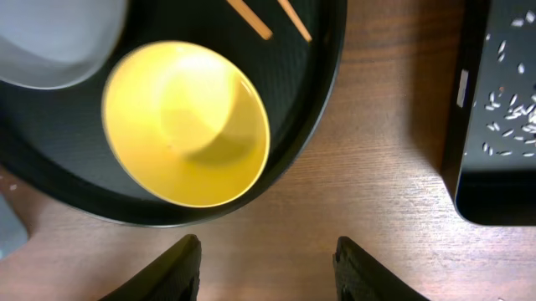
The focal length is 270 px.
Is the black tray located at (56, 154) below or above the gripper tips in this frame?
above
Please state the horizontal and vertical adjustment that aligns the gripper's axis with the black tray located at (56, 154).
214 mm left, then 46 mm down
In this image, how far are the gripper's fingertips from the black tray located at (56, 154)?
~280 mm
